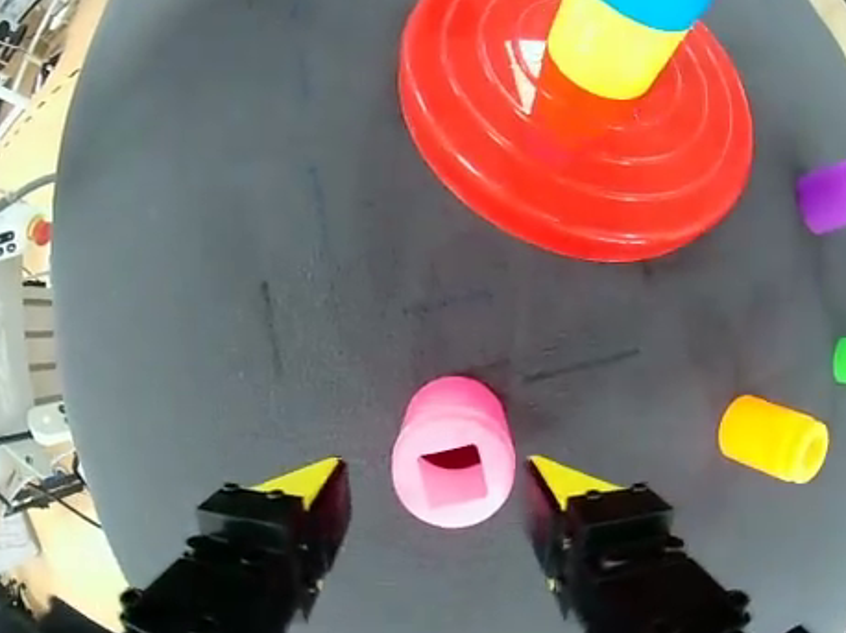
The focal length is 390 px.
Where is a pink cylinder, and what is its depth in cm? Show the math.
Position in the image: (464, 419)
Endpoints: (394, 452), (514, 452)
Span in pixels = 514 − 394 = 120 px
Actual span ≈ 3.3 cm
Distance = focal length × actual span ÷ span in pixels = 390 × 3.3 ÷ 120 = 10.7 cm
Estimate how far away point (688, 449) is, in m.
0.149
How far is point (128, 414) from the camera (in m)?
0.162
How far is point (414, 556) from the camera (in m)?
0.156
